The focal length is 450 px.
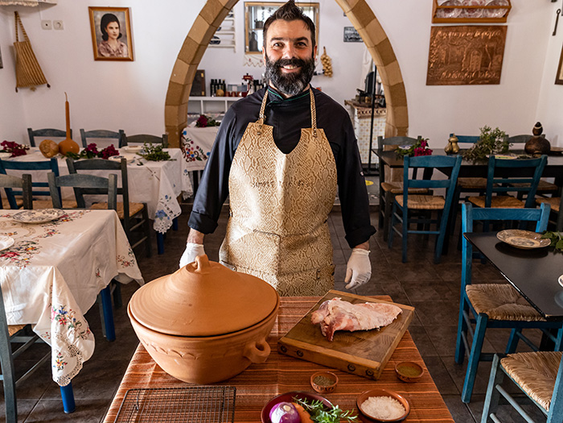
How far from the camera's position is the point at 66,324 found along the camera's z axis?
1.91 m

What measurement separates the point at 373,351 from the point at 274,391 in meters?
0.25

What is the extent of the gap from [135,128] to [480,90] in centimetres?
396

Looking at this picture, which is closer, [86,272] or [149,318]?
[149,318]

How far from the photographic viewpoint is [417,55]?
4.86 metres

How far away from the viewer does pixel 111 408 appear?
900 mm

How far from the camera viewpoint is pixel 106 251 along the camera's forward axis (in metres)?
2.54

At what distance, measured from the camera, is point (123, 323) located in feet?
9.45

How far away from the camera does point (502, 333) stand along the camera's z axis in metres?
2.78

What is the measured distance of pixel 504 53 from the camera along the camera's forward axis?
4898 millimetres

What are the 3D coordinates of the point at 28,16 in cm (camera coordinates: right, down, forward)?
(-275, -212, 486)

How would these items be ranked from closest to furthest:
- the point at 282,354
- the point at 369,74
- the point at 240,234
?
the point at 282,354, the point at 240,234, the point at 369,74

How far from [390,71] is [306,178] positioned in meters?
3.77

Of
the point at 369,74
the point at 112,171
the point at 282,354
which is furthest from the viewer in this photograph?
the point at 369,74

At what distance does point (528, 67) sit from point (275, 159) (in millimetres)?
4623

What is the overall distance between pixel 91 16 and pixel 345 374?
507cm

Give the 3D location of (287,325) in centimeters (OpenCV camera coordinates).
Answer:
(2, 31, 123)

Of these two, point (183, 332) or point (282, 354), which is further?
point (282, 354)

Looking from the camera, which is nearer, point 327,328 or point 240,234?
point 327,328

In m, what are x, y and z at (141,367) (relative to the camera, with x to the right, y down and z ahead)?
(-0.33, 0.36, 1.04)

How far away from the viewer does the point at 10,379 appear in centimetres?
193

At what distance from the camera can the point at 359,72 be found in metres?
7.69

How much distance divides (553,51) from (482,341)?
4.10 metres
